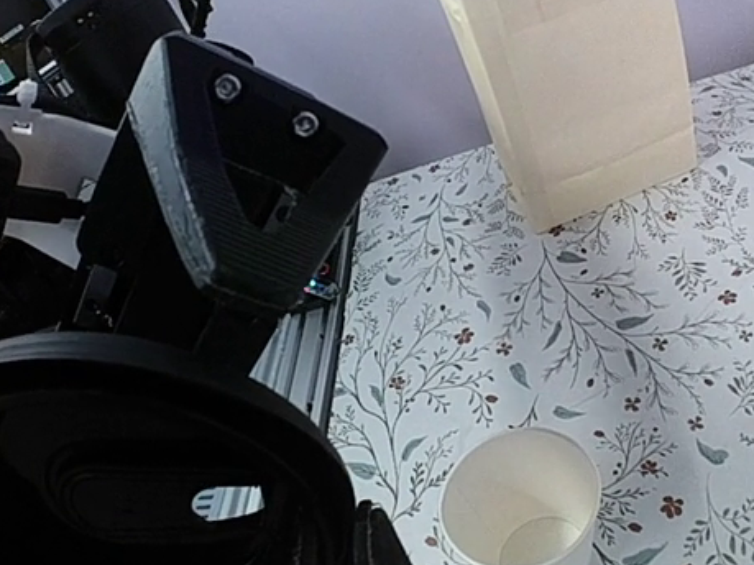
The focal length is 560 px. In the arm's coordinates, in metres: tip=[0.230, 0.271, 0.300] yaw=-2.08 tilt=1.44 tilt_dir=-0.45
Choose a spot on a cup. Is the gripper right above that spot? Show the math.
Cup: at (523, 495)
Spot straight below the gripper: (333, 530)
Offset right in the image ≈ 0.023 m
Offset up in the image ≈ 0.130 m
Image right, in the arm's axes = (cos(yaw), sin(yaw)) = (cos(-2.08), sin(-2.08)) = (-0.487, -0.873)
Image up, in the arm's axes = (-sin(yaw), cos(yaw)) = (0.873, -0.487)
Move = offset right × image right + offset up × image up = 0.023 × (-0.487, -0.873) + 0.130 × (0.873, -0.487) = (0.102, -0.083) m
New position = tip + move = (0.230, 0.271) + (0.102, -0.083) = (0.332, 0.188) m
Length of the move = √(0.102² + (-0.083)²) = 0.132 m
Lined up (within 0.02 m)? 0.132 ≥ 0.02, so no
